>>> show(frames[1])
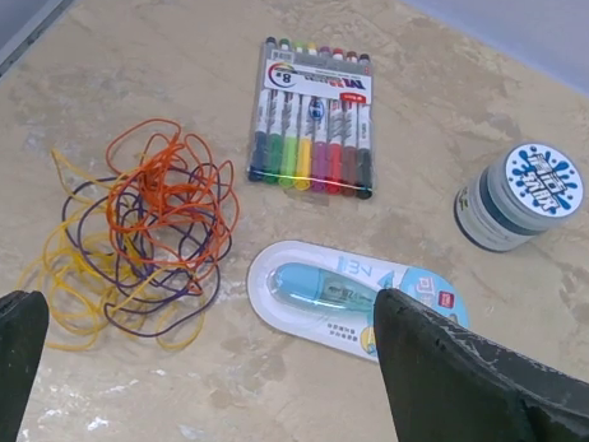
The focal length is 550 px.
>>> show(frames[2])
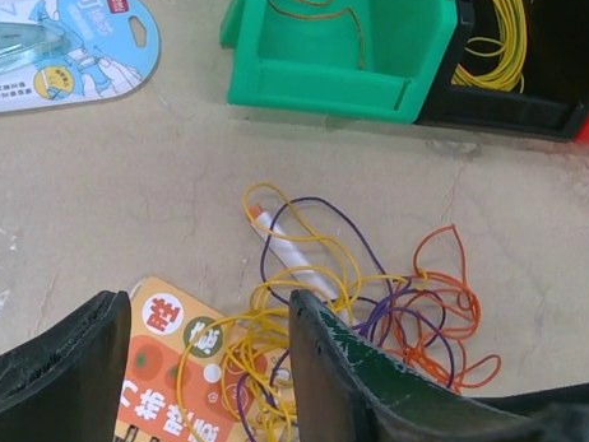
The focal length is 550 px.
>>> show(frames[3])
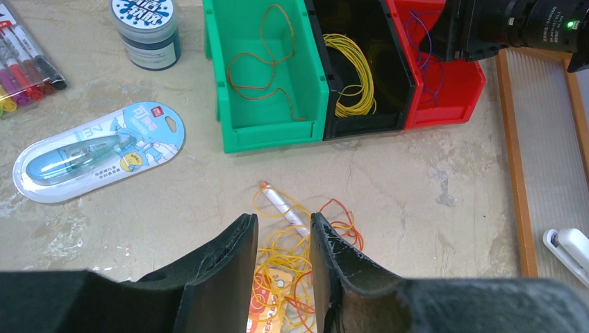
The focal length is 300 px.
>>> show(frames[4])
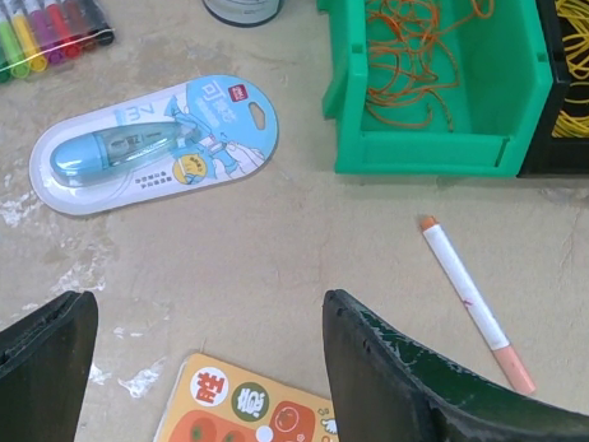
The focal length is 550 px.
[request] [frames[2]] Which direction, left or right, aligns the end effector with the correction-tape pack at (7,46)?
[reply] Left.
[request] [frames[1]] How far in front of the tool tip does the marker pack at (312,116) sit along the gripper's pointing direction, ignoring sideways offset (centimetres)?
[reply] 28.0 cm.
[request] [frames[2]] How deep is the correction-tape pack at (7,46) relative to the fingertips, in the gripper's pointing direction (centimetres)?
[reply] 18.9 cm.
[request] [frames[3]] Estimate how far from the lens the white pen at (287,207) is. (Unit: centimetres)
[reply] 35.8 cm.
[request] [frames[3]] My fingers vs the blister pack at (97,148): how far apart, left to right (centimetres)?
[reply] Left 20.2 cm.
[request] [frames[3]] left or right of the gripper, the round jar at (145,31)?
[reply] Left.
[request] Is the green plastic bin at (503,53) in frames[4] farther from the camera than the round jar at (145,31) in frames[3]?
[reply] Yes.
